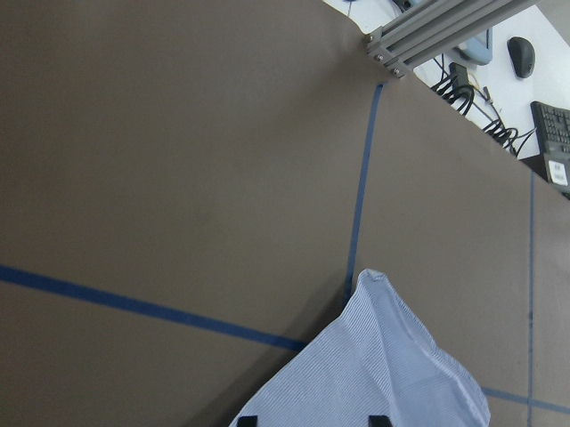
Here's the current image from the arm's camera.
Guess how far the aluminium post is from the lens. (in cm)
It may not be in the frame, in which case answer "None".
39.1 cm

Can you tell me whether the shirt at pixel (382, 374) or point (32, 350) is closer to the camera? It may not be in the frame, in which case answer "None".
Point (32, 350)

